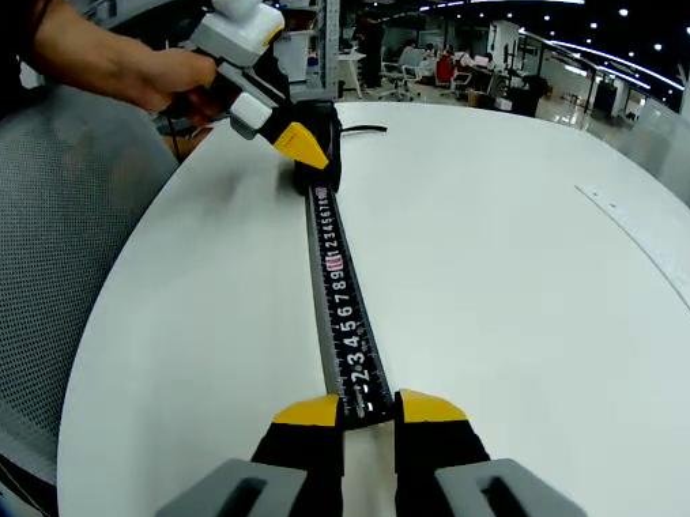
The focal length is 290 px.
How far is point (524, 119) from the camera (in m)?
0.68
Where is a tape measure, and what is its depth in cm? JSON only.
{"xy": [350, 357], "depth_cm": 13.5}
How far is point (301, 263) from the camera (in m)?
0.20
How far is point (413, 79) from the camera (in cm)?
392.5
